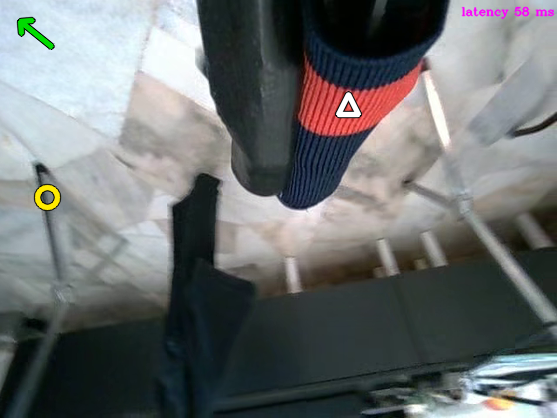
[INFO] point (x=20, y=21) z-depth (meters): 0.678
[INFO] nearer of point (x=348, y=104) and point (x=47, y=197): point (x=348, y=104)
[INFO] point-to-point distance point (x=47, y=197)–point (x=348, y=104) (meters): 1.086
